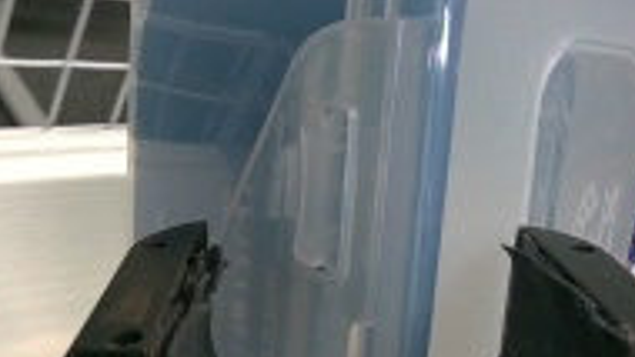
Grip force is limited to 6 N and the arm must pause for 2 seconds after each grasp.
<question>Check: the container at pixel x=519, y=195 nearer than 30 centimeters to camera? (Y/N)</question>
<answer>Y.</answer>
<question>Calculate the distance from the container at pixel x=519, y=195 to the spot at x=546, y=165. Report lengths in centimetres.</question>
<answer>1.4 centimeters.</answer>
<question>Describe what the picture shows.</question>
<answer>A close-up view of translucent bluish plastic between two black gripper fingers, with a white wire grid in the upper-left background.</answer>
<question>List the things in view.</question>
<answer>Black gripper fingers, translucent plastic, white wire grid, pale surface</answer>
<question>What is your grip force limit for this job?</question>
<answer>6 N</answer>
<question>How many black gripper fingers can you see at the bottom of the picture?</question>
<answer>There are two black gripper fingers.</answer>
